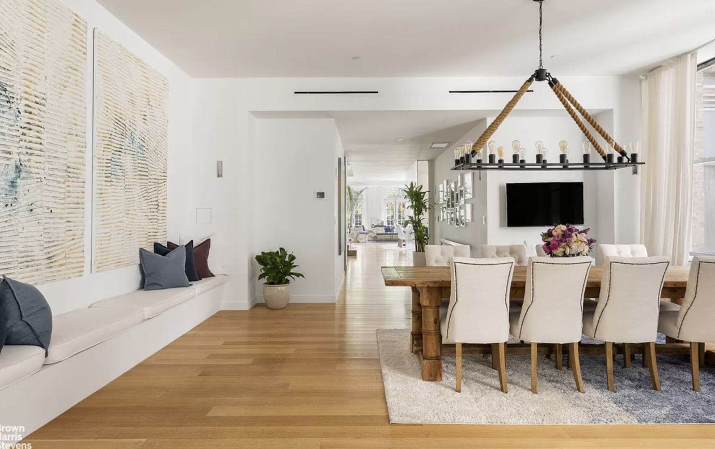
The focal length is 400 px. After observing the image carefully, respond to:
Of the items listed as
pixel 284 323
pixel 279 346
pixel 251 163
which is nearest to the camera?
pixel 279 346

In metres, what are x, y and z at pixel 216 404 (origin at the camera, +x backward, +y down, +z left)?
(-2.58, 1.15, 0.90)

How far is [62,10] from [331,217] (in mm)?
3596

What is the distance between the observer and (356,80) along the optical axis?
5316 millimetres

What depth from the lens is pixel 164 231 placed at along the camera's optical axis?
4555mm

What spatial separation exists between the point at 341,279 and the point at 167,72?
4.37 metres

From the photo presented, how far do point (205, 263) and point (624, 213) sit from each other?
215 inches

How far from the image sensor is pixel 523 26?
3.89 meters

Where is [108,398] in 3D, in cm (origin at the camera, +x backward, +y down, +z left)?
(-268, 116, 166)

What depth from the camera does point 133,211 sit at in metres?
3.92

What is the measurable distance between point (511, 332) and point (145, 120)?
398 centimetres

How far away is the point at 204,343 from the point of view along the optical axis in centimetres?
388

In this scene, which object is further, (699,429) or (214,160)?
(214,160)

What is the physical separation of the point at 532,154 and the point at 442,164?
11.1 ft

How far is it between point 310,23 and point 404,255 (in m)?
8.96

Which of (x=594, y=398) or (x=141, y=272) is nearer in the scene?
(x=594, y=398)

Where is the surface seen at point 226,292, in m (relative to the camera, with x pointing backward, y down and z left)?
(-5.37, 0.90, 1.76)

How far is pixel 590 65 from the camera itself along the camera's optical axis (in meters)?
4.91

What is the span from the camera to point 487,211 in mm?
5707

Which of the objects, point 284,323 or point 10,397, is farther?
point 284,323

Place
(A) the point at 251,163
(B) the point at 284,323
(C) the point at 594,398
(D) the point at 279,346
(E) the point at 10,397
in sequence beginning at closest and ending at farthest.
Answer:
(E) the point at 10,397 < (C) the point at 594,398 < (D) the point at 279,346 < (B) the point at 284,323 < (A) the point at 251,163

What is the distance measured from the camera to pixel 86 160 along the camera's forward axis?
3279 mm

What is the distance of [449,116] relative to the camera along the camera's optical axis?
5.67m
